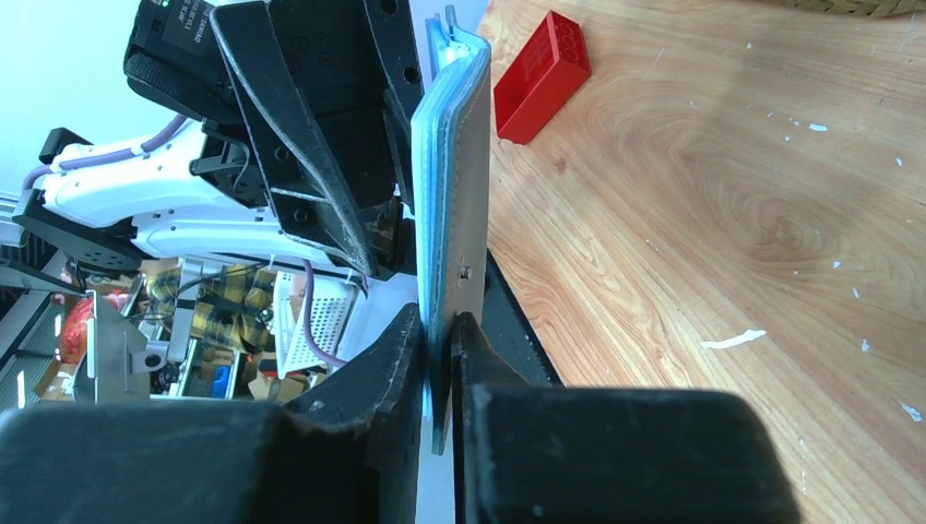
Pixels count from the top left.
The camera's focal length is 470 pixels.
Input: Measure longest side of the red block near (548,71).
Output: 111 mm
